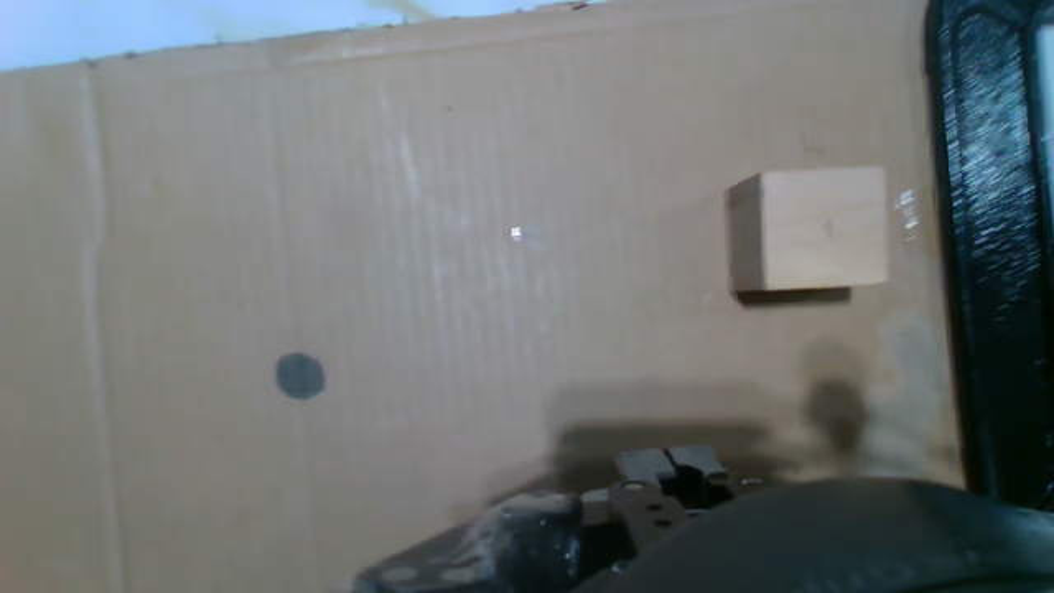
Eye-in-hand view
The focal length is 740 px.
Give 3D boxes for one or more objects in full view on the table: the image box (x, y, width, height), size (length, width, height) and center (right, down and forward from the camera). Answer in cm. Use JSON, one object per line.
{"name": "wooden cube", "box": [728, 168, 160, 124], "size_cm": [5.4, 4.7, 5.3], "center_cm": [11.8, -2.7, 32.6]}

